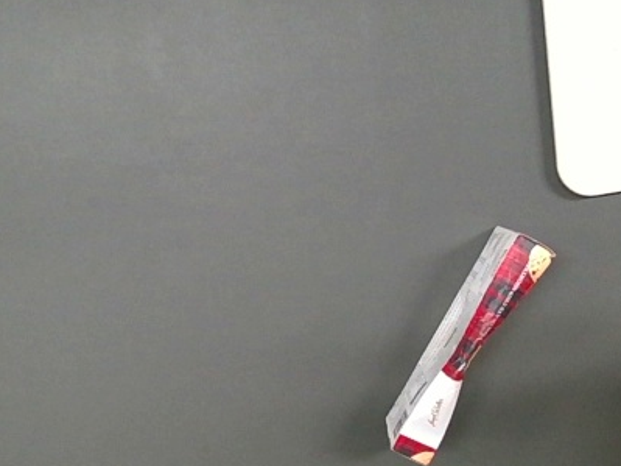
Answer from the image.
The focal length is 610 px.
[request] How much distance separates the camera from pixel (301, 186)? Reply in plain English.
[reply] The distance between the lens and pixel (301, 186) is 62 centimetres.
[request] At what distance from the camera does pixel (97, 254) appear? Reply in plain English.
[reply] Pixel (97, 254) appears at a camera distance of 63 centimetres.
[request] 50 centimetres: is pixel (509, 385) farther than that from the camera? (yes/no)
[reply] Yes.
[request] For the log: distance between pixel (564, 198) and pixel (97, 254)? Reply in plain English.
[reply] The actual distance between pixel (564, 198) and pixel (97, 254) is close to 48 centimetres.
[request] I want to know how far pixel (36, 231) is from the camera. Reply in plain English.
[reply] The camera is separated from pixel (36, 231) by 62 centimetres.
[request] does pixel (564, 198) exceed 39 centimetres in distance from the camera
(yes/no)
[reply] Yes.
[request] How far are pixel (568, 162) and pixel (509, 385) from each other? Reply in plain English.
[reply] As the crow flies, pixel (568, 162) to pixel (509, 385) is 24 centimetres.
